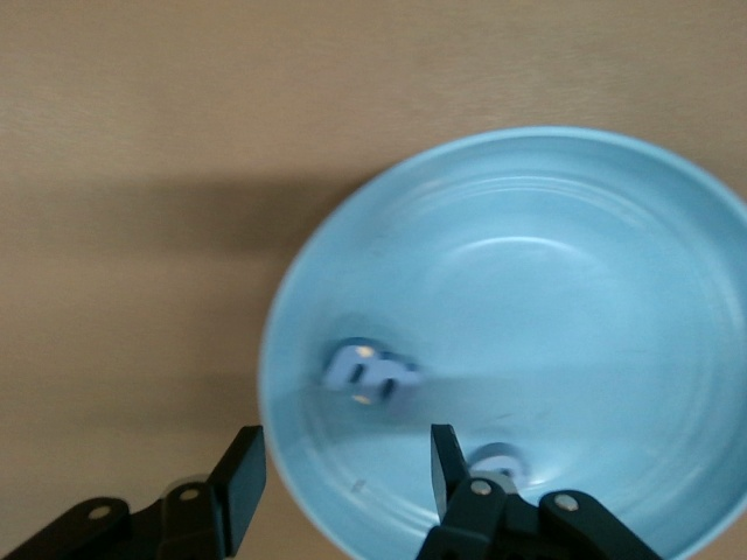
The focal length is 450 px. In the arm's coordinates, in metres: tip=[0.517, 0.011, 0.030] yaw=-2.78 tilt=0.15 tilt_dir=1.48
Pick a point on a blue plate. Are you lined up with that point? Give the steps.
Blue plate: at (553, 271)
Where the gripper would land: (354, 402)
Gap right in the picture ≈ 0.080 m
Gap up in the picture ≈ 0.058 m
Picture right, in the arm's axes = (cos(yaw), sin(yaw)) = (cos(-2.78), sin(-2.78)) = (-0.935, -0.354)
Picture up, in the arm's axes = (-sin(yaw), cos(yaw)) = (0.354, -0.935)
Move = gap right · picture right + gap up · picture up = 0.080 · (-0.935, -0.354) + 0.058 · (0.354, -0.935) = (-0.054, -0.083) m
Target = tip + move = (0.517, 0.011) + (-0.054, -0.083) = (0.463, -0.072) m
Length of the move = √((-0.054)² + (-0.083)²) = 0.099 m
Lined up (within 0.02 m)? 0.099 ≥ 0.02, so no
